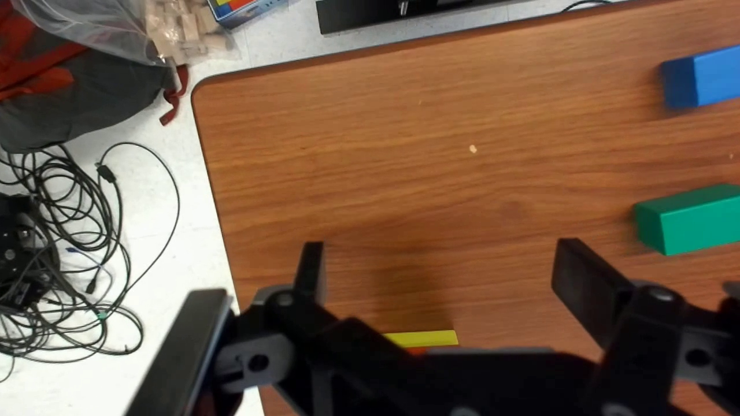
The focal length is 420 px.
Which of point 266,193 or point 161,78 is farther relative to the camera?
point 161,78

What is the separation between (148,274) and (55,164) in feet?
1.23

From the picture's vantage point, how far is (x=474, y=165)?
11.90 inches

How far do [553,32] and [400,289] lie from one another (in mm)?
208

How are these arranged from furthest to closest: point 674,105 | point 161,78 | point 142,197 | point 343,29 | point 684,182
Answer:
1. point 142,197
2. point 161,78
3. point 343,29
4. point 684,182
5. point 674,105

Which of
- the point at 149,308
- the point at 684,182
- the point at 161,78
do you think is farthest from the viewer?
the point at 149,308

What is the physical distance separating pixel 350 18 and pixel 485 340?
30.34 inches

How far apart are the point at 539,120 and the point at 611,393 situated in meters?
0.25

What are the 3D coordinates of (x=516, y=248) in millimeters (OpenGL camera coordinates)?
(107, -29, -312)

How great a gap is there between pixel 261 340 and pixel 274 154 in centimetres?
21.7

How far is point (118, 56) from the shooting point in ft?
2.99

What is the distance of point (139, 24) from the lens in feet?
3.03

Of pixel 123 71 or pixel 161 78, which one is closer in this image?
pixel 123 71

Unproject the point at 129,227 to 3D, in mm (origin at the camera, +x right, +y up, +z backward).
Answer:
(-663, -50, -1166)

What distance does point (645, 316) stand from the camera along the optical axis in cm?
10.0

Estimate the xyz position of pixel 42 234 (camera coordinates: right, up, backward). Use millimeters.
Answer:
(-891, -69, -1153)

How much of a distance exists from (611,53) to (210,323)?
0.970 ft

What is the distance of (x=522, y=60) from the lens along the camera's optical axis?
285 millimetres

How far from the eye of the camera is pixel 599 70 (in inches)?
11.12

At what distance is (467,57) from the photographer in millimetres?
287

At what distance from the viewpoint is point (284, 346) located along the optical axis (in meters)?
0.11

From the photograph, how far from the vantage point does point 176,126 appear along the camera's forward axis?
108.1 cm

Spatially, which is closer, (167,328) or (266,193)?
(266,193)
